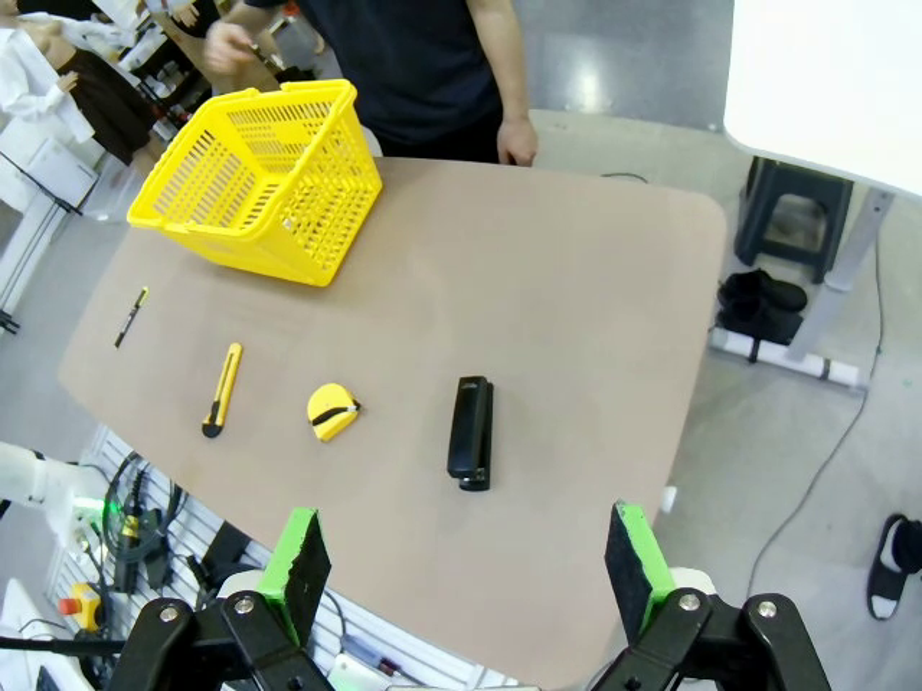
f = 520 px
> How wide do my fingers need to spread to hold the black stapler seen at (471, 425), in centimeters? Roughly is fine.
4 centimeters.
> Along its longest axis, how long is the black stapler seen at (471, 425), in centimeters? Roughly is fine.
12 centimeters.
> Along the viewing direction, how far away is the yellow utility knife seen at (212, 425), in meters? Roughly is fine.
0.68 meters.
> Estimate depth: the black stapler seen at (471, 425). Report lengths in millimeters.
528 millimeters.
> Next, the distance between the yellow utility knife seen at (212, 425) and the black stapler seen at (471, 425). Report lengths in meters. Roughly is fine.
0.40 meters.
